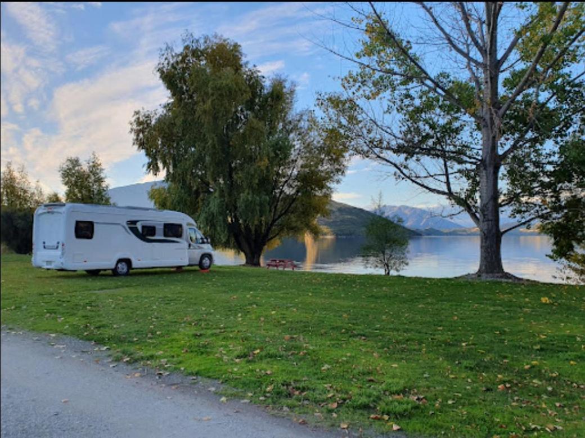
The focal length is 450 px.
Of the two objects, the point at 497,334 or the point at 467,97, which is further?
the point at 467,97

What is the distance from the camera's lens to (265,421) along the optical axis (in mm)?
4426

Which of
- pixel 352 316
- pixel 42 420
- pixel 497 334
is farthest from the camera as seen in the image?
pixel 352 316

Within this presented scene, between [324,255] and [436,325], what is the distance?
58.6 meters

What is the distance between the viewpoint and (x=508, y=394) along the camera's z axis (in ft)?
16.8

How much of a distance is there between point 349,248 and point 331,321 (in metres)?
67.5

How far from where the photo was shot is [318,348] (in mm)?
6781

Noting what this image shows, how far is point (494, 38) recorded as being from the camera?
14.7m

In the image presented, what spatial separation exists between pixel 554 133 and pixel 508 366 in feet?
46.8

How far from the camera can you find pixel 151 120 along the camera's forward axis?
2919 cm

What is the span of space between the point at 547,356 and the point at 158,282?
42.1 ft

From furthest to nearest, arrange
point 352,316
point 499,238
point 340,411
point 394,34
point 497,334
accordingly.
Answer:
point 499,238 > point 394,34 > point 352,316 > point 497,334 > point 340,411

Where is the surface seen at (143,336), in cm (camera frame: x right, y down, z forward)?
(-250, 197, 765)

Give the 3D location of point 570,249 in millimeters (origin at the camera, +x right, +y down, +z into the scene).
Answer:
(11981, 1320, 19578)

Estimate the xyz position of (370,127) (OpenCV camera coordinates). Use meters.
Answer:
(3.07, -3.60, 17.89)

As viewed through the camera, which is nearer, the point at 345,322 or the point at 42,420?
the point at 42,420

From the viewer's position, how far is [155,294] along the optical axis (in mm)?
13031

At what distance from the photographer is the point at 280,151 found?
29.9 metres

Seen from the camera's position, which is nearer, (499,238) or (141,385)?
(141,385)

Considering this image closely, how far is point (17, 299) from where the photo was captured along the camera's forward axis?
10.4 metres

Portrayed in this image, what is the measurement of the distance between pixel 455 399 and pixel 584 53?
15.1m

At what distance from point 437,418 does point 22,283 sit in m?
13.6

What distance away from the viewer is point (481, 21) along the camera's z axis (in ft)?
35.8
